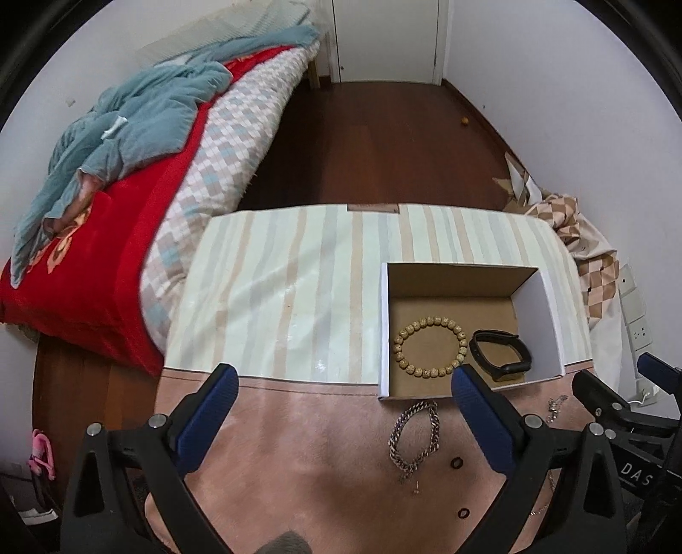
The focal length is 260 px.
Q1. Estimate the true distance between the spot at pixel (435, 176) and the spot at pixel (421, 367).
Options: 6284 millimetres | 1004 millimetres | 1850 millimetres | 3410 millimetres
A1. 1004 millimetres

Q2. Estimate the camera's range to the spot at pixel (361, 136).
Options: 828 millimetres | 1673 millimetres | 1177 millimetres
A2. 1177 millimetres

Q3. Please compute the straight-line distance between the spot at pixel (361, 136) and the spot at pixel (456, 205).
Options: 628 millimetres | 291 millimetres
A3. 628 millimetres

Q4. What's the camera depth reading for the spot at pixel (435, 176)?
Options: 556 millimetres | 306 millimetres | 1010 millimetres | 168 millimetres
A4. 1010 millimetres

Q5. Looking at this photo, is the spot at pixel (308, 211) or the spot at pixel (361, 119) farther from where the picture was taken?
Options: the spot at pixel (308, 211) | the spot at pixel (361, 119)
A5. the spot at pixel (361, 119)

Q6. Answer this for the image: the spot at pixel (536, 239) closer to the camera than the spot at pixel (456, 205)?
Options: No | Yes
A6. Yes

Q7. what is distance of the spot at pixel (421, 367) to the camera
Options: 1422 millimetres | 249 millimetres | 445 millimetres | 796 millimetres
A7. 249 millimetres

Q8. What is the distance between the spot at pixel (308, 211) and the spot at pixel (536, 239), measured point to point?
Options: 344 millimetres | 724 millimetres | 163 millimetres
A8. 344 millimetres

